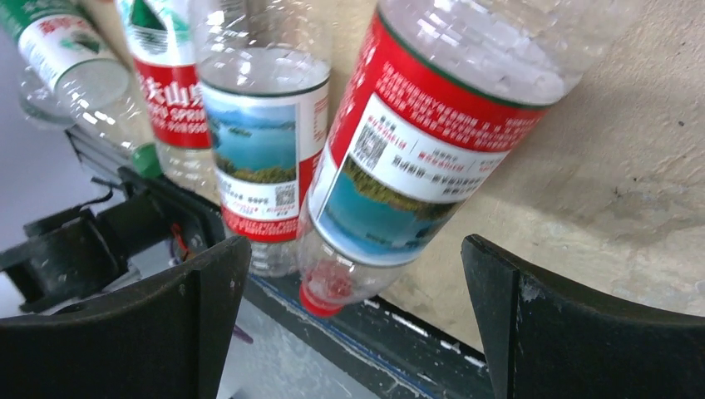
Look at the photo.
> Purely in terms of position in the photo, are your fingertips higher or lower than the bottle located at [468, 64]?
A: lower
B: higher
A
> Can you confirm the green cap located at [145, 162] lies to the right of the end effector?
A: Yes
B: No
B
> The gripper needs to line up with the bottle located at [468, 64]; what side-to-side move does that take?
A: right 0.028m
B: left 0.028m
A
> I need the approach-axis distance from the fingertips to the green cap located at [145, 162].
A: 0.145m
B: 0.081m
A
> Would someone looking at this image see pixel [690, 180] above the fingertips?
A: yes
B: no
A
